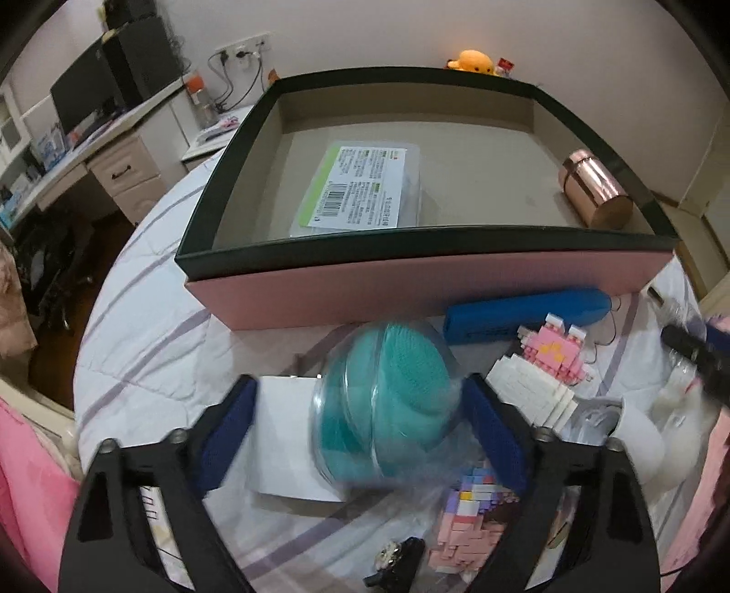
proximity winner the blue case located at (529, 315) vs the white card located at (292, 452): The white card
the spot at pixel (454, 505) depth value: 7.7 cm
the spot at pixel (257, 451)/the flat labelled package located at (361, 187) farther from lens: The flat labelled package located at (361, 187)
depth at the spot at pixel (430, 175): 18.4 cm
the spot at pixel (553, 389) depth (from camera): 8.9 cm
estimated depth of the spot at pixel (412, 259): 9.7 cm
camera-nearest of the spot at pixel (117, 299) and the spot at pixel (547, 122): The spot at pixel (117, 299)
